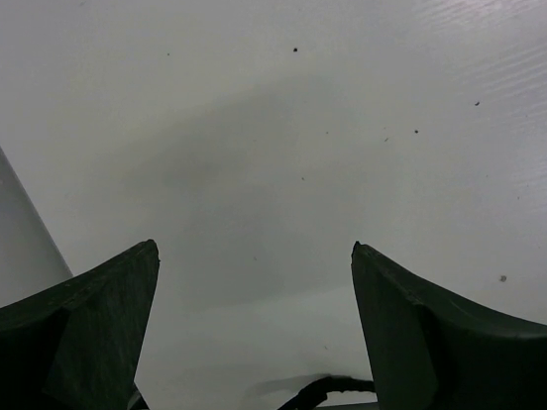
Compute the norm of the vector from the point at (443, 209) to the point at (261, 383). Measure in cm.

About 20.9 cm apart.

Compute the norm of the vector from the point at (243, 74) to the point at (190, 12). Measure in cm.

About 4.9 cm apart.

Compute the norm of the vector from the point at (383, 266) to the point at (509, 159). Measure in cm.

About 15.3 cm apart.

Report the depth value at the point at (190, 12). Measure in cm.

Approximately 23.5 cm.

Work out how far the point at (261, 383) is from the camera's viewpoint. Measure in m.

Roughly 0.329 m.

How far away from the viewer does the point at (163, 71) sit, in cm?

25.3 cm, roughly.

